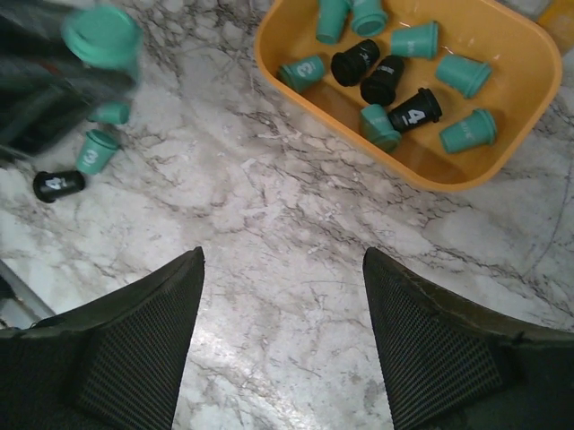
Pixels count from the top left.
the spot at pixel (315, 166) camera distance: 0.366 metres
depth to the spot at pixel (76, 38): 0.176 metres
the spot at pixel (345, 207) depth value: 0.357 metres
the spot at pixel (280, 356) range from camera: 0.349 metres
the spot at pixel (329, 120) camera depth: 0.302 metres
